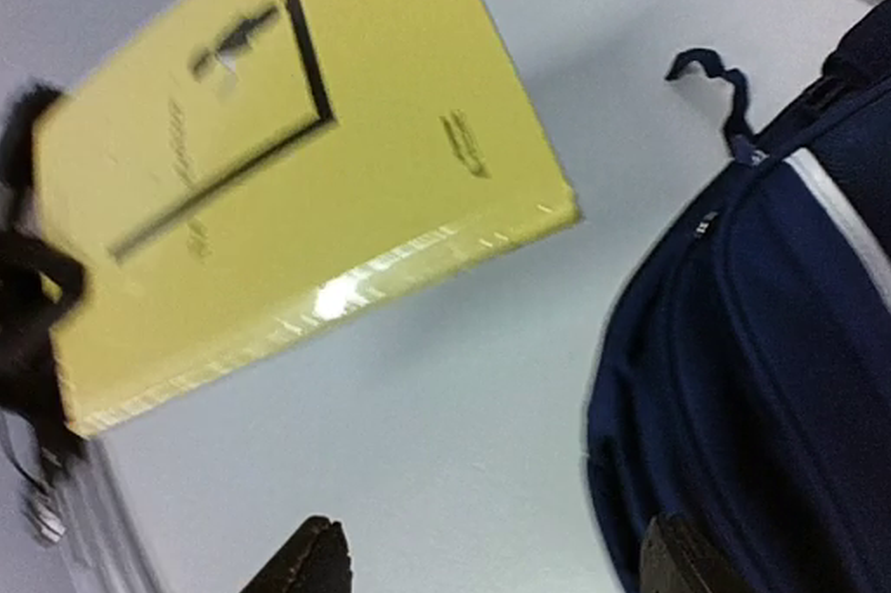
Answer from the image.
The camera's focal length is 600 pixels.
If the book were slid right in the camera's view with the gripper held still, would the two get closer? Yes
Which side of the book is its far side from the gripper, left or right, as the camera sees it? Left
